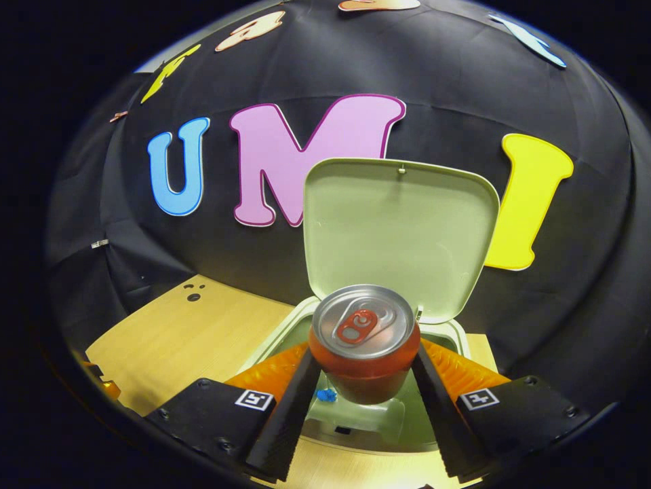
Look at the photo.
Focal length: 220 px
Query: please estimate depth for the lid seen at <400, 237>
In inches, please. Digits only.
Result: 7.8
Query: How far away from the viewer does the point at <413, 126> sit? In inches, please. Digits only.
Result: 10.9
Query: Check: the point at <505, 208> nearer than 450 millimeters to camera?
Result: yes
